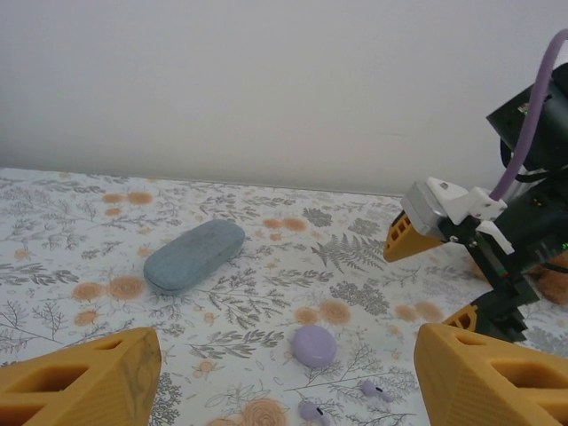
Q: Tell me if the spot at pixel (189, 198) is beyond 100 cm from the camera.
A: No.
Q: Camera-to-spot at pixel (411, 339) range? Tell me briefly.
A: Roughly 44.4 cm.
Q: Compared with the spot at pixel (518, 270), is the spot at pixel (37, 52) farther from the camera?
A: Yes.
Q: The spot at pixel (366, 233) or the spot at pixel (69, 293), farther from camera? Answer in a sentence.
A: The spot at pixel (366, 233), it's more distant.
